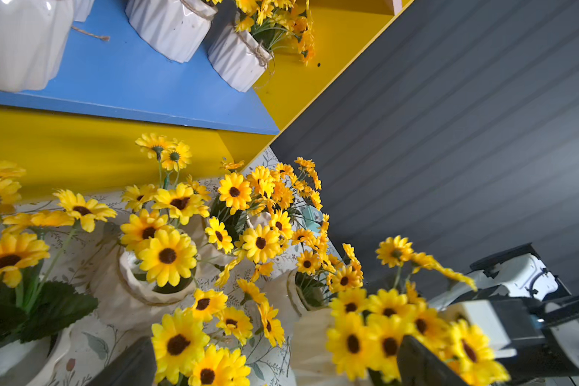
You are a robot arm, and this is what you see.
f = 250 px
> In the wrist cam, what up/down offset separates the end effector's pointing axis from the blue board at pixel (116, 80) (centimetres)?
8.2 cm up
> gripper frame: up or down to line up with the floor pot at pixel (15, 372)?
down
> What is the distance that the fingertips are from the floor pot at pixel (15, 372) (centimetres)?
18.5 cm
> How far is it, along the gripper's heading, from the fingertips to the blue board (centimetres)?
20.9 cm
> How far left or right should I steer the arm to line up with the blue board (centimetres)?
15.6 cm to the left
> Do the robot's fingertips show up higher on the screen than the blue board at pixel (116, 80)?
no
